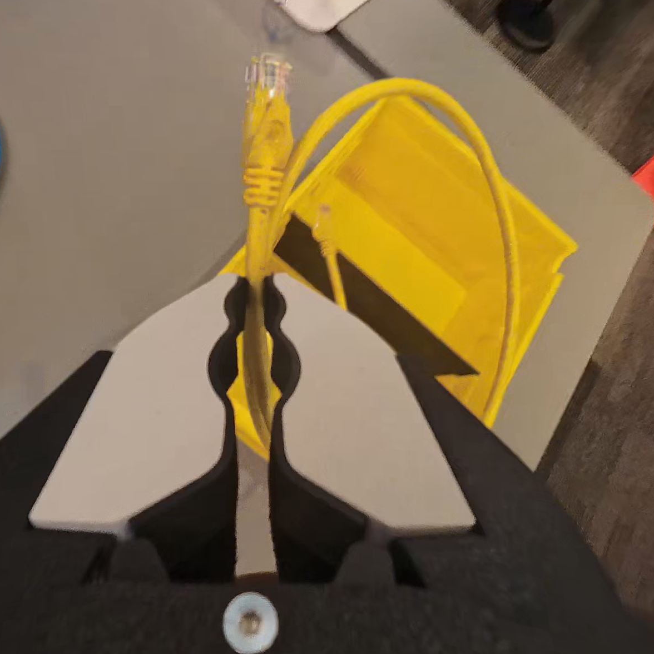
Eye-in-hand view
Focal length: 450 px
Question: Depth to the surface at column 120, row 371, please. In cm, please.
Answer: 8.4 cm

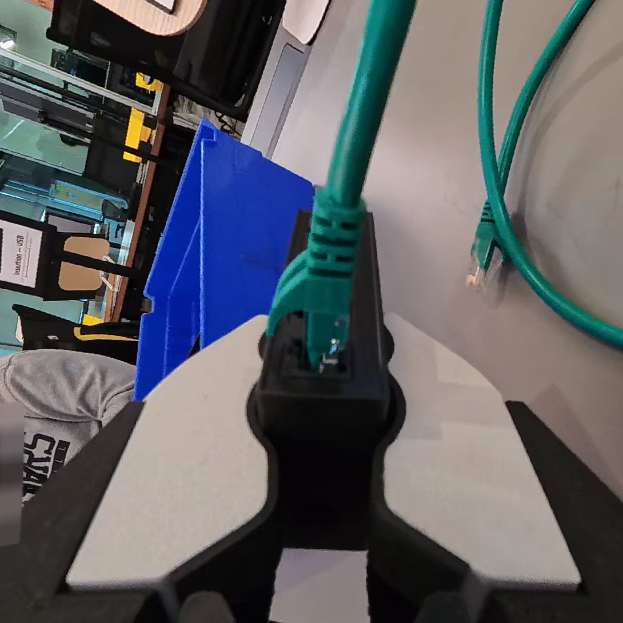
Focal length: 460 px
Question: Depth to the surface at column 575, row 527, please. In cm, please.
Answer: 6.4 cm

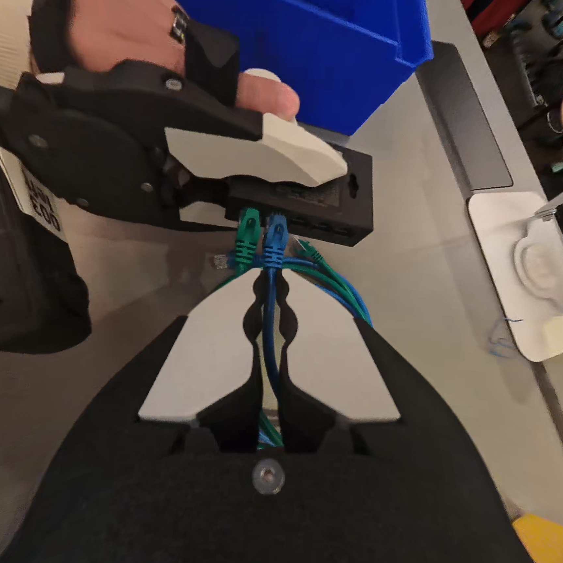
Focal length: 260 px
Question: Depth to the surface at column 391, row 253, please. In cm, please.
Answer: 30.5 cm

